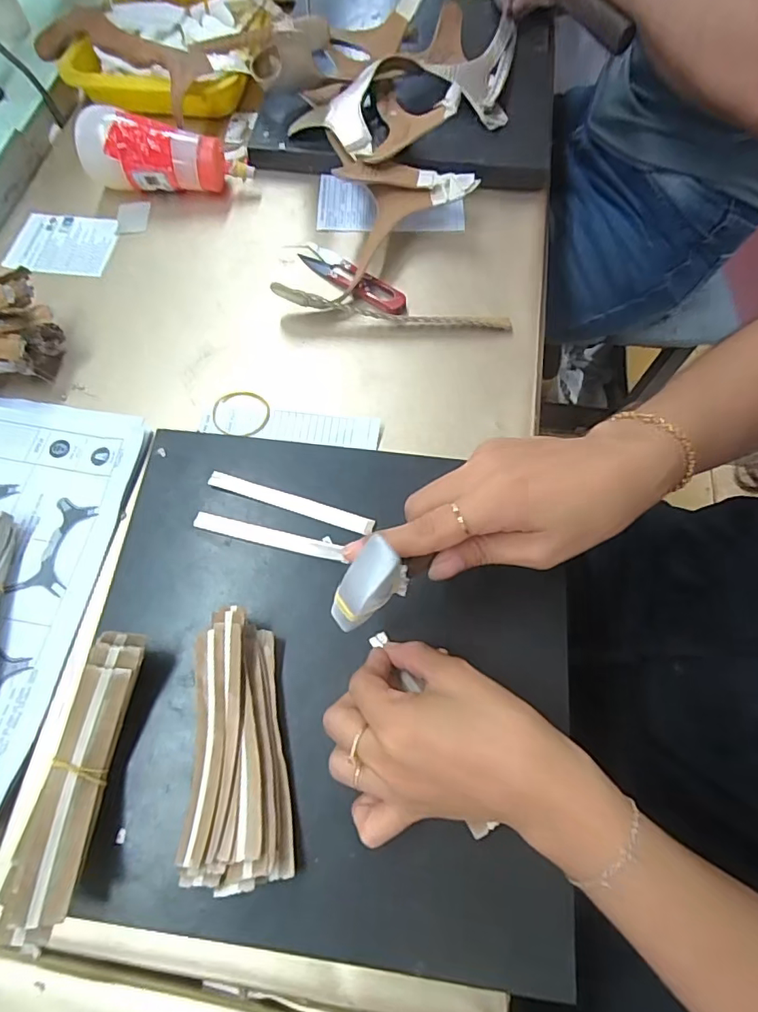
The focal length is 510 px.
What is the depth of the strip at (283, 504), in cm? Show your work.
Opposite edges: (209, 477), (373, 529)
True size ≈ 12.2 cm
Size in pixels = √((373 - 209)² + (529 - 477)²) = 172 px
Distance from the camera = focal length · true size / size in pixels = 510 · 12.2 / 172 = 36.2 cm
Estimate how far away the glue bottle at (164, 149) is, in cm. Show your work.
Opposite edges: (74, 124), (253, 176)
True size ≈ 17.9 cm
Size in pixels = √((253 - 74)² + (176 - 124)²) = 186 px
Distance from the camera = focal length · true size / size in pixels = 510 · 17.9 / 186 = 49.1 cm
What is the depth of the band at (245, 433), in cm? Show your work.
Opposite edges: (210, 413), (271, 413)
True size ≈ 4.9 cm
Size in pixels = 271 - 210 = 61 px
Distance from the camera = focal length · true size / size in pixels = 510 · 4.9 / 61 = 41.0 cm
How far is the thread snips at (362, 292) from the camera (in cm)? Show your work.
Opposite edges: (300, 253), (405, 313)
True size ≈ 11.1 cm
Size in pixels = √((405 - 300)² + (313 - 253)²) = 121 px
Distance from the camera = focal length · true size / size in pixels = 510 · 11.1 / 121 = 46.8 cm
